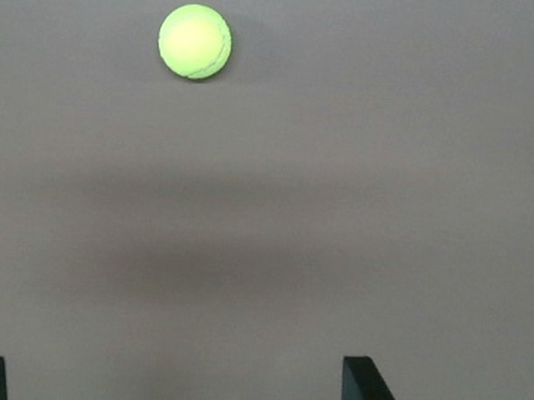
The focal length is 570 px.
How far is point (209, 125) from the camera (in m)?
0.570
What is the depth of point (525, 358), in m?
0.605
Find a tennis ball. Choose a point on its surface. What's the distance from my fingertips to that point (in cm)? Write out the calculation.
Where the fingertips would meet: pixel (176, 366), depth ≈ 16.4 cm
Tennis ball: pixel (194, 41), depth ≈ 50.2 cm
Ahead = object depth − fingertip depth = 50.2 − 16.4 = 33.8 cm
Right of the fingertips ≈ -0.5 cm
Down from the fingertips ≈ -15.8 cm
Distance = √(ahead² + right² + down²) = √(33.8² + (-0.5)² + (-15.8)²) = 37.3 cm
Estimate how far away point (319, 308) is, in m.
0.602
